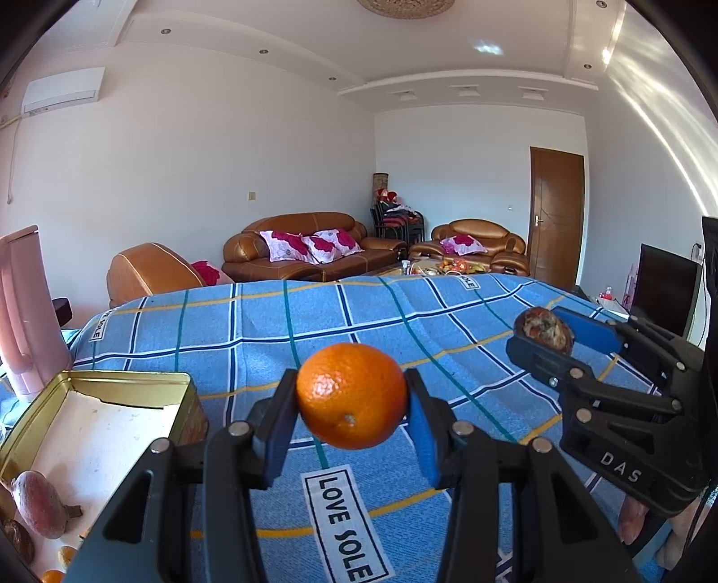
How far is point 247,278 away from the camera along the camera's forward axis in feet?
7.19

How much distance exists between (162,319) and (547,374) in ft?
1.38

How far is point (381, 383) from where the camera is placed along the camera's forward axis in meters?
0.10

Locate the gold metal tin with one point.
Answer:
(108, 381)

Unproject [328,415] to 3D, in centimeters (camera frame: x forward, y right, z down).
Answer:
(9.4, -0.8, 3.9)

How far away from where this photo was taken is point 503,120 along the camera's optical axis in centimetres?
295.9

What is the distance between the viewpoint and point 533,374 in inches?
4.64

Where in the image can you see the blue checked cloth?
(341, 516)

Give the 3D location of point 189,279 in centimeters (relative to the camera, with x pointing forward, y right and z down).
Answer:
(107.1, -72.1, -12.2)

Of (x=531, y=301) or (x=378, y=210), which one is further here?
(x=378, y=210)

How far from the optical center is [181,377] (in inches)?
7.96

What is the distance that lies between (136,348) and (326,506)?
0.32 m

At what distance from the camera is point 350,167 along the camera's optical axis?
149.11 inches

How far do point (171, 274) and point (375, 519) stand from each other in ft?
4.11

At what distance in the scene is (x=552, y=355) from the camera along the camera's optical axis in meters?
0.11

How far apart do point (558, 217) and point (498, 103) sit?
195.6 centimetres

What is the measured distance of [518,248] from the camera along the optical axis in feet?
10.41

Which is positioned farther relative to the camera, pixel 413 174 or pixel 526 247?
pixel 413 174

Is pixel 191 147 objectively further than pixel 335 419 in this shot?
Yes
